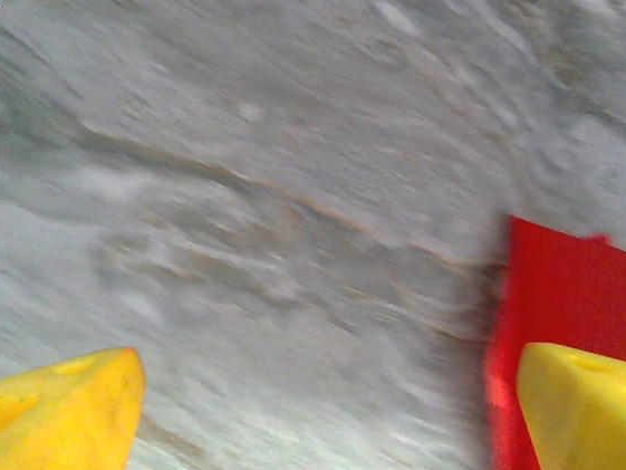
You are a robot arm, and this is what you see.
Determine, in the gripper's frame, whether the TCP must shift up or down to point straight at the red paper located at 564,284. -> down
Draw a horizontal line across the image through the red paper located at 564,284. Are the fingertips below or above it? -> below
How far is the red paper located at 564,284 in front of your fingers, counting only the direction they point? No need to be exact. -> 12 cm
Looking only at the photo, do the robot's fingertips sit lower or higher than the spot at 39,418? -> higher
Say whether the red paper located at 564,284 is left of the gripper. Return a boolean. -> false
